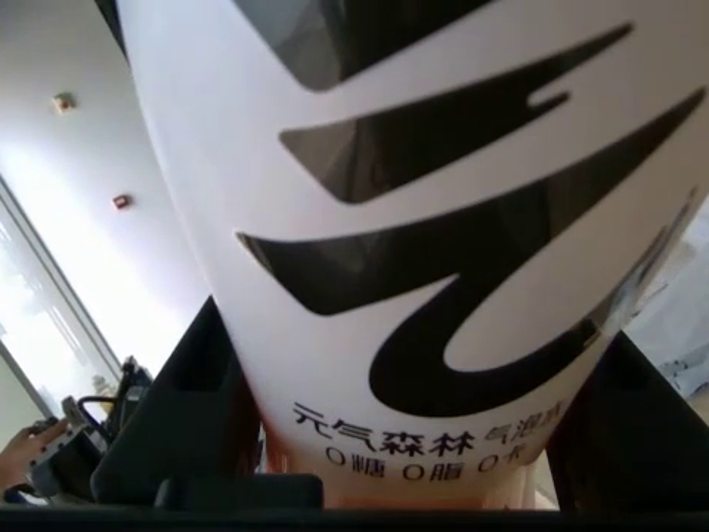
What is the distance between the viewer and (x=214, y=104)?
4.6 cm

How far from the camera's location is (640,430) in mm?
73

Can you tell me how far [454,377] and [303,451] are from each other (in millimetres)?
32

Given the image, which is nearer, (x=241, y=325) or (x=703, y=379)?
(x=241, y=325)

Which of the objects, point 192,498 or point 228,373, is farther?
point 228,373

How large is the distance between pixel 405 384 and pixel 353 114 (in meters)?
0.036

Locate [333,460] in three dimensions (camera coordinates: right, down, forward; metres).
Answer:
(-0.003, 0.031, 0.078)

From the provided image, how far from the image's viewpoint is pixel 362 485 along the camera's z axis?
0.080m

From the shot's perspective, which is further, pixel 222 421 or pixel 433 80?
pixel 222 421

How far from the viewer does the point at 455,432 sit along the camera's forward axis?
0.227ft

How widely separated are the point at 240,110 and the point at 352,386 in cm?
3.8

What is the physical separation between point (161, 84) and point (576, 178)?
0.043 meters

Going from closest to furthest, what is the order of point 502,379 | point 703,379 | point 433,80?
point 433,80 → point 502,379 → point 703,379

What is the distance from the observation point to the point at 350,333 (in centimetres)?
5.8

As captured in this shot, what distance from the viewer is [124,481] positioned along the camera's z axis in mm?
66

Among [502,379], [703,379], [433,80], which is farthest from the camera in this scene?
[703,379]

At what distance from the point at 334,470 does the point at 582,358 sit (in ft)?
0.141

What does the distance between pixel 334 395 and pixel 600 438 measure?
1.64 inches

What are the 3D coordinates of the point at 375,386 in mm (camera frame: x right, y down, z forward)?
(3, 16, 64)

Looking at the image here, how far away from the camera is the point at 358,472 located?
0.255 ft

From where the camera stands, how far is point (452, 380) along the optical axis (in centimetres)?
6.2

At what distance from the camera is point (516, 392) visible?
0.065m

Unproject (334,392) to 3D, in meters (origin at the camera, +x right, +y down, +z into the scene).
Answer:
(-0.003, 0.017, 0.066)
